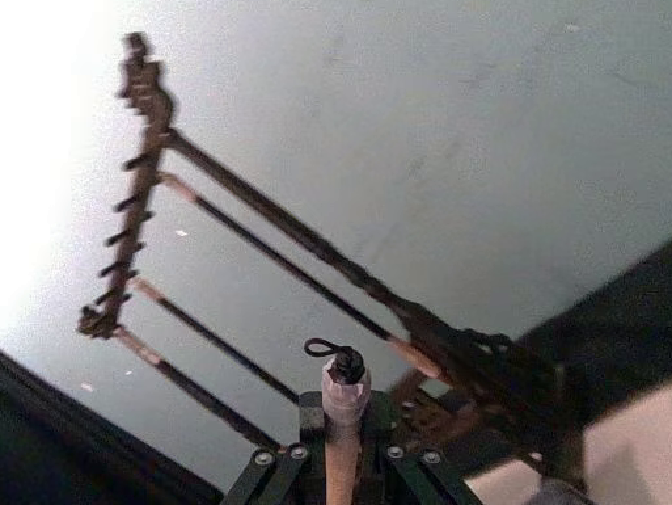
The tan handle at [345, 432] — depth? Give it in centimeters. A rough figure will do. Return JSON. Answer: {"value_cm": 15}
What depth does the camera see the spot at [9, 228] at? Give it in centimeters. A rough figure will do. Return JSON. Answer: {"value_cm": 78}
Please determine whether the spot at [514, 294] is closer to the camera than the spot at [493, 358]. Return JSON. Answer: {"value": false}
